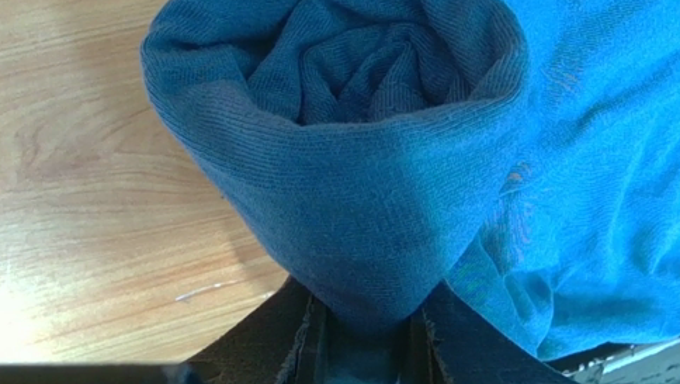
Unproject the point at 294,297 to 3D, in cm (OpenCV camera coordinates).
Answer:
(-0.8, 1.8, 10.4)

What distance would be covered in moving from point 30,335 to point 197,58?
0.09 m

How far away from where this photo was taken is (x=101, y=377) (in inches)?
1.32

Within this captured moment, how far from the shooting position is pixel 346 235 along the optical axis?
99mm

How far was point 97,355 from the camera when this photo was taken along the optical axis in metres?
0.17

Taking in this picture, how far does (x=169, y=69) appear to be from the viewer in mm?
106

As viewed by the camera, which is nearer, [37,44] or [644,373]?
[37,44]

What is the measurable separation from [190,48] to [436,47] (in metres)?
0.05

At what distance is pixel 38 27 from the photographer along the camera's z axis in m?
0.10

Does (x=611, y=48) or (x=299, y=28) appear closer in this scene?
(x=299, y=28)

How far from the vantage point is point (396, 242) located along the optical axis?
0.325ft

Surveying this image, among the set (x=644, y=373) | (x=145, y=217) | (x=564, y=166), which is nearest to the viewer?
(x=145, y=217)

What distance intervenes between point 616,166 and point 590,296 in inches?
2.68

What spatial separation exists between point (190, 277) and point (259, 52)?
0.230 ft

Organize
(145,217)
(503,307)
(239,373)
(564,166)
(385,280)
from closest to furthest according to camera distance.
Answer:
(239,373)
(385,280)
(145,217)
(564,166)
(503,307)

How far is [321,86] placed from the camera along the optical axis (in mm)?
123

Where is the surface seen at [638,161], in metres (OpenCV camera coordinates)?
(0.090, -0.009, 0.178)

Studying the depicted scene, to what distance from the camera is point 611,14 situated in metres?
0.14

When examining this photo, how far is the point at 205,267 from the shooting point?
162mm

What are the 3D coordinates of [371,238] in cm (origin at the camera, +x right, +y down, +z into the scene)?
(0.5, 0.7, 9.9)

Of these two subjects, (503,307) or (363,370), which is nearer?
(363,370)

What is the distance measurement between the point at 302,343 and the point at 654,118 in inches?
5.20

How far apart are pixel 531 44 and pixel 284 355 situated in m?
0.10
